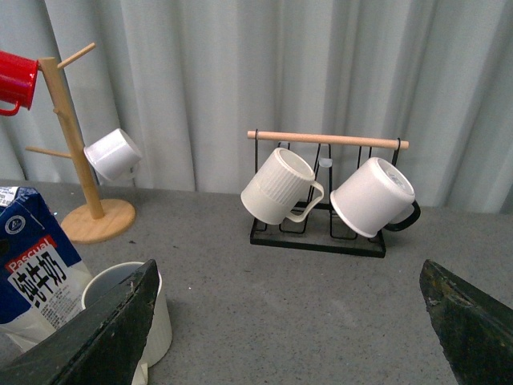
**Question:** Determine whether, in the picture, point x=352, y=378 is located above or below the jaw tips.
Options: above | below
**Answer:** below

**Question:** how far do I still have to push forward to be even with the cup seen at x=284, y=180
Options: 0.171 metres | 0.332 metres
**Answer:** 0.332 metres

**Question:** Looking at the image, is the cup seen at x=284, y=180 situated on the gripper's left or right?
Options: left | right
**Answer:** right

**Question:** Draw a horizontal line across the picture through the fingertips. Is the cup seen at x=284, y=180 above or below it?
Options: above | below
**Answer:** above

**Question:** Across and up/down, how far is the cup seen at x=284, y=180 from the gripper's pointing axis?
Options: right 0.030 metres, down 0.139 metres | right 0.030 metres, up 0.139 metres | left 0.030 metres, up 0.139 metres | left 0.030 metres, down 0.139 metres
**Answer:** right 0.030 metres, down 0.139 metres

